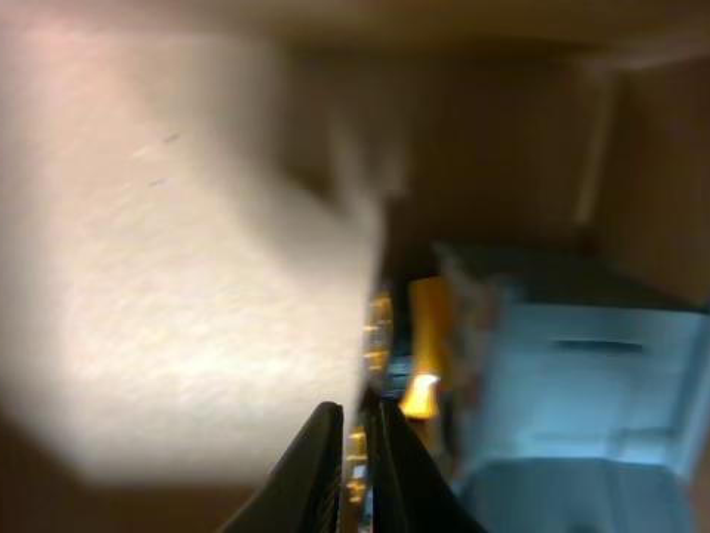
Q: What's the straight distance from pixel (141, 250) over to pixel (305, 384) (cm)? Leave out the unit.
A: 6.4
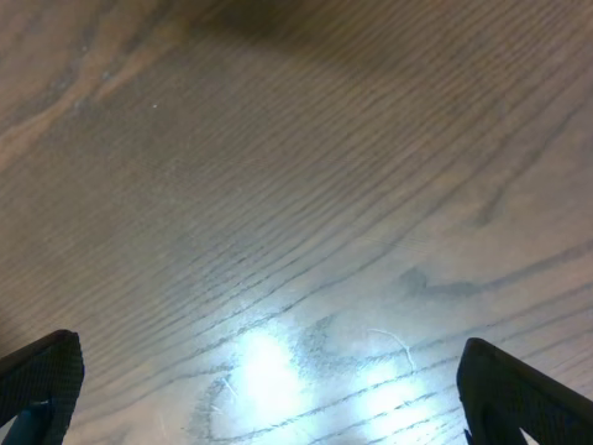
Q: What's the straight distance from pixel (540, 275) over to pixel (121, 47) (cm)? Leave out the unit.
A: 27.3
